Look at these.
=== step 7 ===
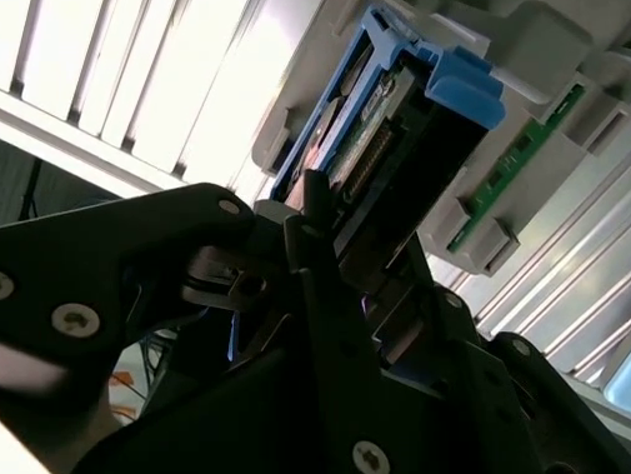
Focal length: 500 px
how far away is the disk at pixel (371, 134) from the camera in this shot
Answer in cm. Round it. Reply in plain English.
Depth: 14 centimeters.
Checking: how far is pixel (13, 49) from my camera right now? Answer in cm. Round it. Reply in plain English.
Around 33 centimeters.
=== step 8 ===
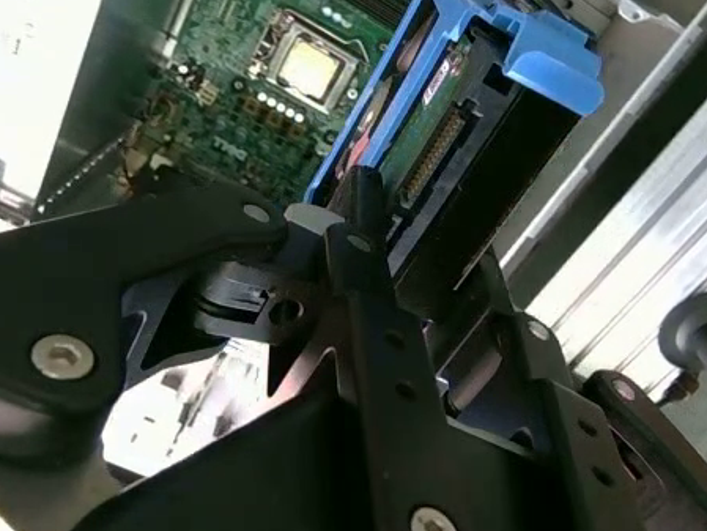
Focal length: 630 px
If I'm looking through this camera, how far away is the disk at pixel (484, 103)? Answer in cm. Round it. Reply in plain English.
Looks like 12 centimeters.
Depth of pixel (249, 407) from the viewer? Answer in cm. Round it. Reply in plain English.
About 61 centimeters from the camera.
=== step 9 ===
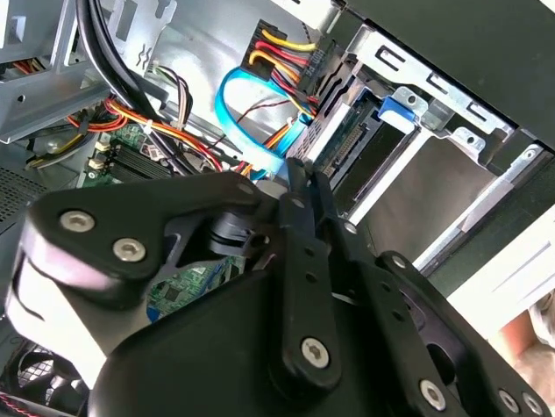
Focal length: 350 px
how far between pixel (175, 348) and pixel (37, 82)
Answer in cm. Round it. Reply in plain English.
Roughly 20 centimeters.
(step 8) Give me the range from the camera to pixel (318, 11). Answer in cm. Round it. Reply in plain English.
Its depth is about 42 centimeters.
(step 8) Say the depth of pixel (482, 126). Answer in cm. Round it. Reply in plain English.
It's about 12 centimeters away.
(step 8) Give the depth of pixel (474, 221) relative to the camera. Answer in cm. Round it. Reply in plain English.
Estimated at 13 centimeters.
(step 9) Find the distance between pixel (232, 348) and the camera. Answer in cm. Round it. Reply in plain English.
About 7 centimeters from the camera.
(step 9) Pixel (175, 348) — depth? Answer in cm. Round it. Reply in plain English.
Its depth is about 6 centimeters.
